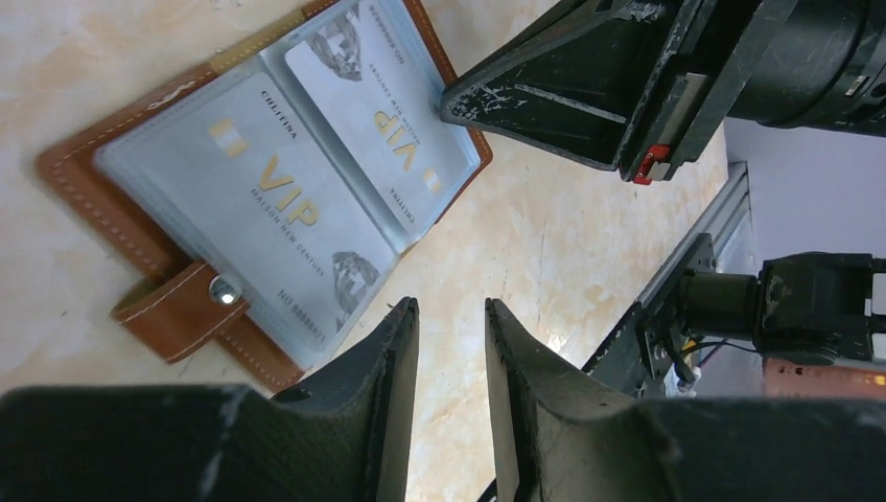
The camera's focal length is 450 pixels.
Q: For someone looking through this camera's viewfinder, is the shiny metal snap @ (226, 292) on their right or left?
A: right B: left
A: B
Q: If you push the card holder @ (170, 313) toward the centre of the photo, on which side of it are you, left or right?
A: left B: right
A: A
